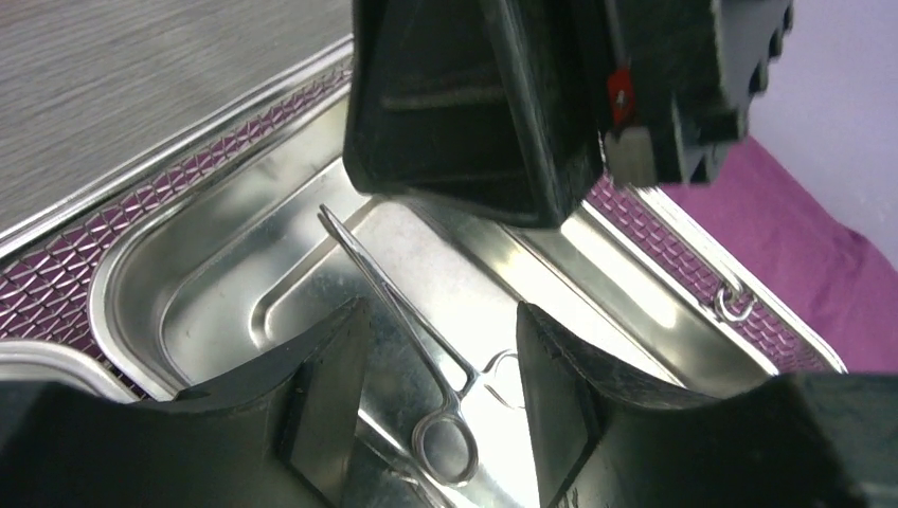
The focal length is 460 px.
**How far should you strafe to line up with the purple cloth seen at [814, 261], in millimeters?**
265 millimeters to the right to line up with the purple cloth seen at [814, 261].

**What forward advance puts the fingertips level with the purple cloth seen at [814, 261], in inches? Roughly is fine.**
5 inches or so.

